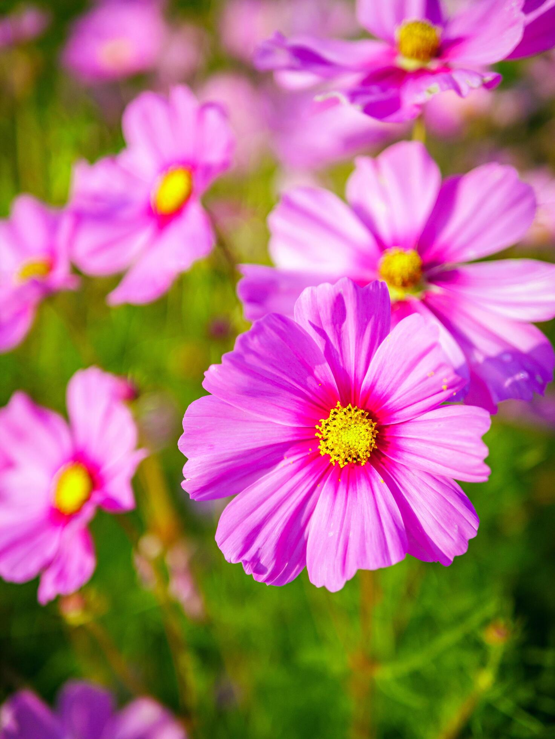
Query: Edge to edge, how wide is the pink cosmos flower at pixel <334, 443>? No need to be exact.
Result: ~7 centimeters
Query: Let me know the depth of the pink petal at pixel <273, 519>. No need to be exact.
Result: ~22 centimeters
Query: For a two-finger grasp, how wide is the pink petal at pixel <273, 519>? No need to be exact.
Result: ~2 centimeters
